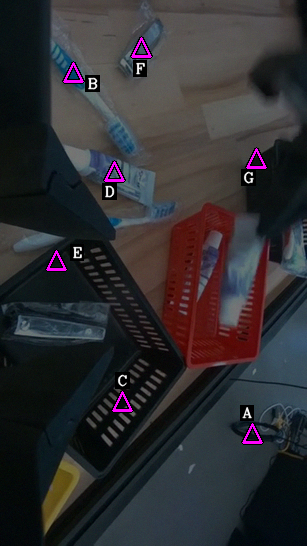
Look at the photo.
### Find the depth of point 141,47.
Point 141,47 sits about 26.0 centimeters away.

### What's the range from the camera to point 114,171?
Roughly 24.1 centimeters from the viewpoint.

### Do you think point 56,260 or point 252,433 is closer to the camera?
The closer one is point 56,260.

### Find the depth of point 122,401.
24.1 centimeters, roughly.

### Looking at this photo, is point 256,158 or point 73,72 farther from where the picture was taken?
Point 256,158 is further away.

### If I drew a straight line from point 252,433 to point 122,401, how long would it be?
About 177.6 centimeters apart.

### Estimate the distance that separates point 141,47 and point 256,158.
I get 18.6 centimeters.

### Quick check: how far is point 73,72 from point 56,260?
15.3 centimeters

